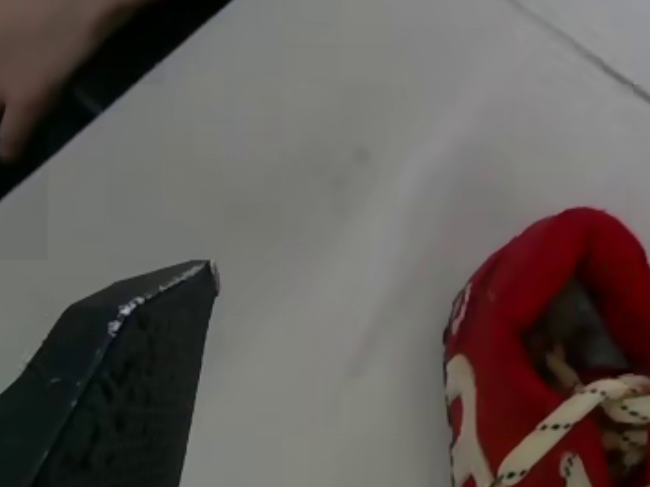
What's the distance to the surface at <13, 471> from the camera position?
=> 6.1 cm
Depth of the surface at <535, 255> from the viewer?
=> 19.8 cm
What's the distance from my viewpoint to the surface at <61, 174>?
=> 25.4 cm
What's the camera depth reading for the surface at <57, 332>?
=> 7.5 cm
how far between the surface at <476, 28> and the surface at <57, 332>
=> 23.2 cm
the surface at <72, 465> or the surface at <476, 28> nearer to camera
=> The surface at <72, 465>
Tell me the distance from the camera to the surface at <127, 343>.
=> 7.4 cm
